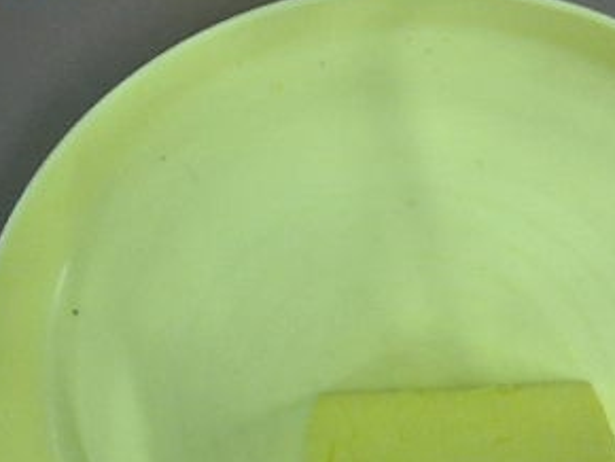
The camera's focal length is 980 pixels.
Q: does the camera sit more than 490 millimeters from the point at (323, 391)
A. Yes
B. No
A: B. No
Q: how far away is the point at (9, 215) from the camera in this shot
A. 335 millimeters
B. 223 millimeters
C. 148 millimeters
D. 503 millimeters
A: B. 223 millimeters
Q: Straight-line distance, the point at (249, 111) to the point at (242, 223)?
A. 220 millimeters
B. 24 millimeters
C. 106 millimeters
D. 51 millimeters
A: B. 24 millimeters
